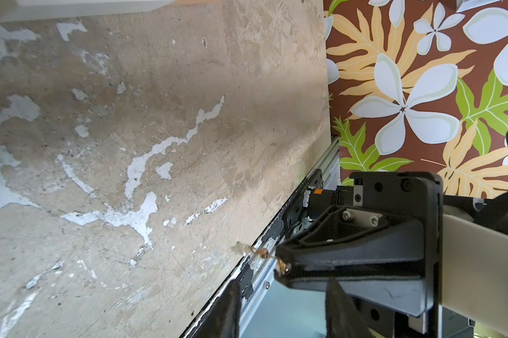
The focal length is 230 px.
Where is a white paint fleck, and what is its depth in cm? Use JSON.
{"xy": [65, 27], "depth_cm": 13.8}
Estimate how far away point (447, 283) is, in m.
0.127
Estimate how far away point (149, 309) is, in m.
0.196
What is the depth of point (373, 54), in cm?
60.3
